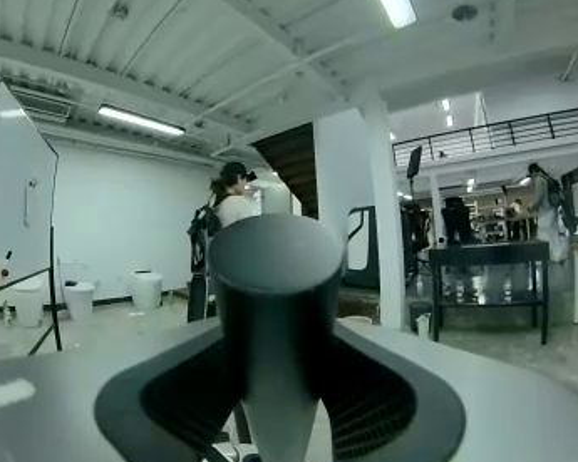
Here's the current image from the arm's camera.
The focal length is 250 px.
The camera is separated from the surface at (406, 287) by 2.96 metres.
From the camera's viewpoint, the farther of the surface at (118, 288) and the surface at (394, 245) is the surface at (118, 288).
The difference in camera distance, the surface at (96, 193) minus the surface at (72, 111), is 0.64 metres.
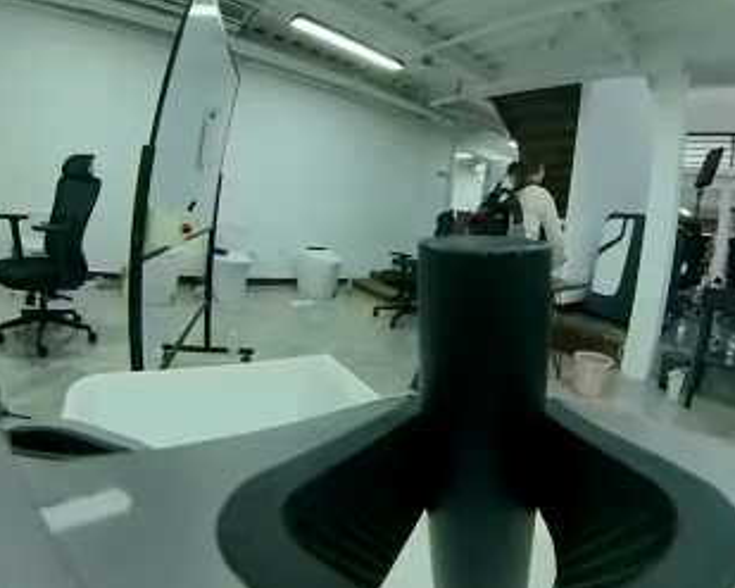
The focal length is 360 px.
The camera is separated from the surface at (355, 160) by 4.67 metres.
From the camera's viewpoint, the farther of the surface at (258, 263) and the surface at (170, 58) is the surface at (258, 263).
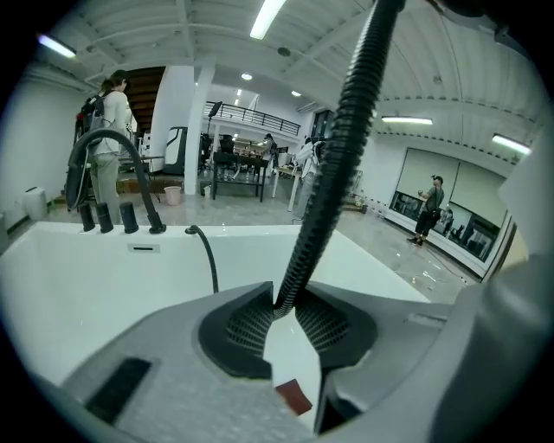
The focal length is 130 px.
The camera is separated from the surface at (339, 228) by 2.34 metres.
From the camera's viewpoint, the farther of the surface at (205, 117) and the surface at (398, 240) is the surface at (205, 117).
